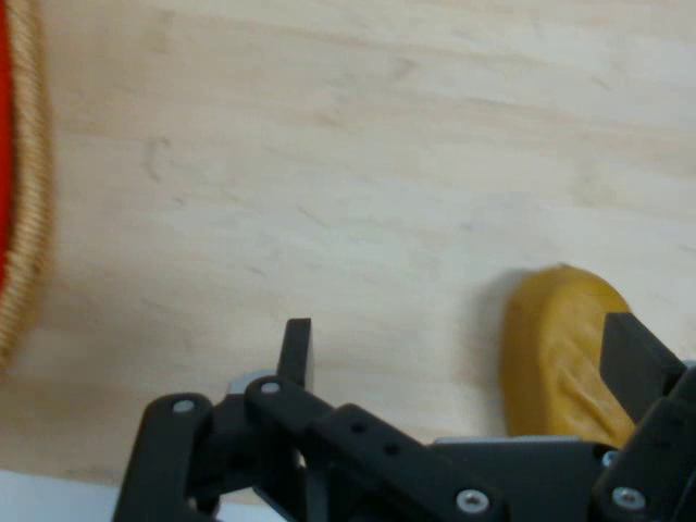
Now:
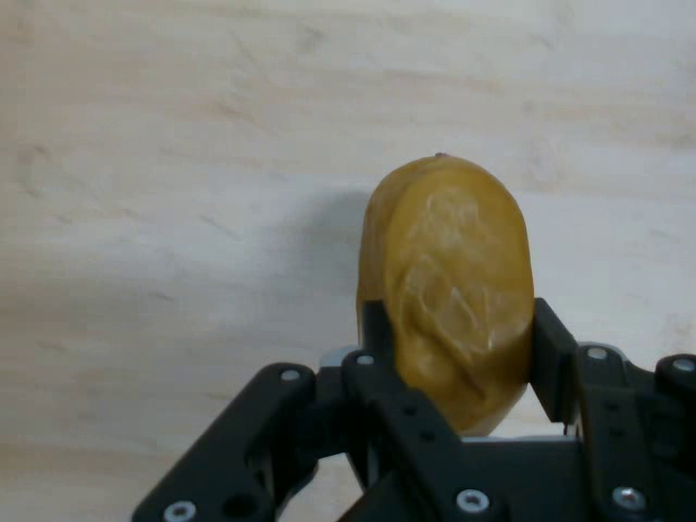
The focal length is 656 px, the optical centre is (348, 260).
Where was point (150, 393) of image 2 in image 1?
[242, 355]
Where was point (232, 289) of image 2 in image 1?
[319, 272]
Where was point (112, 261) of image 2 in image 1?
[218, 240]
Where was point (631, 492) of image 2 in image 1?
on the gripper
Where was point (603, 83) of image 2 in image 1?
[650, 121]
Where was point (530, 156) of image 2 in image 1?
[584, 178]
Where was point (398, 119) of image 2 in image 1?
[472, 138]
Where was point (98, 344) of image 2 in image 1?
[201, 309]
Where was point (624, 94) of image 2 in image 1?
[668, 132]
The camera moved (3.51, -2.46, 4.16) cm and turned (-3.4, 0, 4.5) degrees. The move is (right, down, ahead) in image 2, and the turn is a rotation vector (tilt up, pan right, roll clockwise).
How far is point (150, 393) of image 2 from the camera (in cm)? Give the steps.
Same point in image 1: (242, 355)
Lens distortion: small
Corrected for the turn = (242, 355) rotated by (3.4, 0, -4.5) degrees = (249, 324)
Parallax in x = 249 − 150 = 99 px
Pixels from centre = 249 − 348 = -99 px
Depth = (focal length × move right − pixels from centre × move ahead) / parallax = (656 × 3.51 − (-99) × 4.16) / 99 = (2302.56 − (-411.84)) / 99 = 2714.4 / 99 = 27.4 cm
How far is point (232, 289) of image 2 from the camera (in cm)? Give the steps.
Same point in image 1: (319, 272)
Lens distortion: small
Corrected for the turn = (319, 272) rotated by (3.4, 0, -4.5) degrees = (318, 235)
Parallax in x = 318 − 232 = 86 px
Pixels from centre = 318 − 348 = -30 px
Depth = (focal length × move right − pixels from centre × move ahead) / parallax = (656 × 3.51 − (-30) × 4.16) / 86 = (2302.56 − (-124.8)) / 86 = 2427.36 / 86 = 28.2 cm
